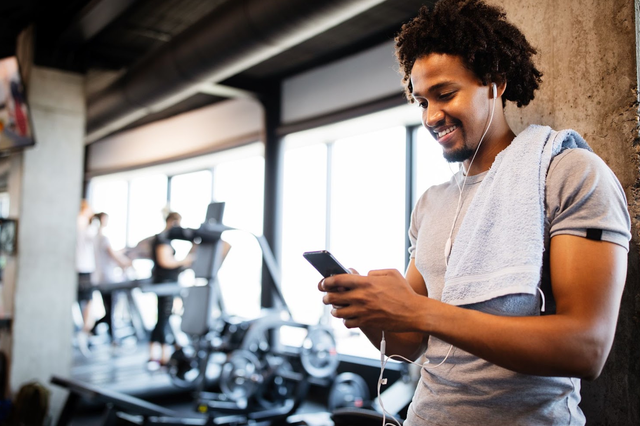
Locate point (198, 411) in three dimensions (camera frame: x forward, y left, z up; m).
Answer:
(4.32, 0.97, -1.58)

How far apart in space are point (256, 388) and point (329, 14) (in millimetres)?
3021

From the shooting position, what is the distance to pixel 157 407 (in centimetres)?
386

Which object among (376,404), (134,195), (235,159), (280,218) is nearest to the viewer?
(376,404)

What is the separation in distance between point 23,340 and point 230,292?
3.26 meters

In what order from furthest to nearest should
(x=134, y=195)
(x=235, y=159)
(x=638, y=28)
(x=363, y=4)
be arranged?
1. (x=134, y=195)
2. (x=235, y=159)
3. (x=363, y=4)
4. (x=638, y=28)

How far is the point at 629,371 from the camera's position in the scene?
111 centimetres

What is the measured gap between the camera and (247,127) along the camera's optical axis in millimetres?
6810

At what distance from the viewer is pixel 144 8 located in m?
4.89

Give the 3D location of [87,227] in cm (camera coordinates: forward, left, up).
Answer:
(646, 275, -18)

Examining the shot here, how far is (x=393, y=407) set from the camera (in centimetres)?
327

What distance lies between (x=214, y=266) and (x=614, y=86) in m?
3.85

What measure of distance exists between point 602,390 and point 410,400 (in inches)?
91.3

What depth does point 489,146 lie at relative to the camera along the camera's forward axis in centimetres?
113

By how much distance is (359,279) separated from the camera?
36.1 inches

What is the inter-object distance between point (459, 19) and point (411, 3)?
3630 millimetres

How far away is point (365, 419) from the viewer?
271 centimetres

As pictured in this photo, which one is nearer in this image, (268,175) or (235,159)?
(268,175)

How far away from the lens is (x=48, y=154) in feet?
15.9

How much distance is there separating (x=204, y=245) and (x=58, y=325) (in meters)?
1.46

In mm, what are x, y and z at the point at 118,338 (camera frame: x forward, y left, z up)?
(7268, 2687, -1672)

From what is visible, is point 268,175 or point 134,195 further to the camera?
point 134,195

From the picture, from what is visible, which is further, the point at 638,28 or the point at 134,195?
the point at 134,195
